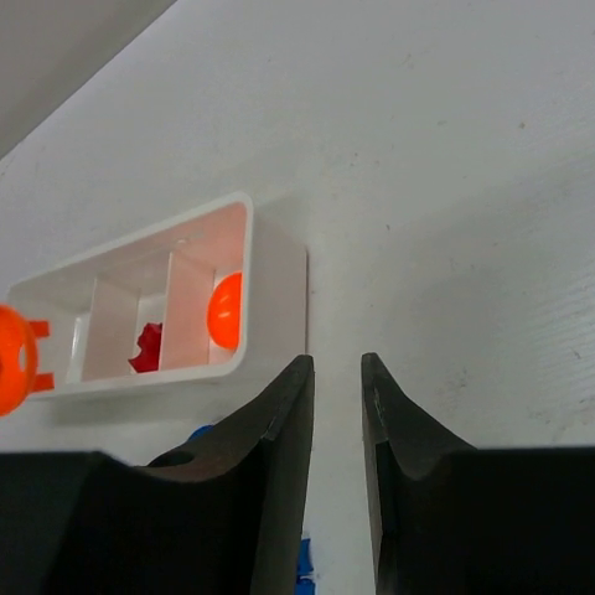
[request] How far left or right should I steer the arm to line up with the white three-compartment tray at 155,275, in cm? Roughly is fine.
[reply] left: 14
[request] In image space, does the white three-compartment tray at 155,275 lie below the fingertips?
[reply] No
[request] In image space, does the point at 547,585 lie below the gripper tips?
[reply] Yes
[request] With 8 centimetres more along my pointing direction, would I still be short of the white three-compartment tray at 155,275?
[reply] Yes
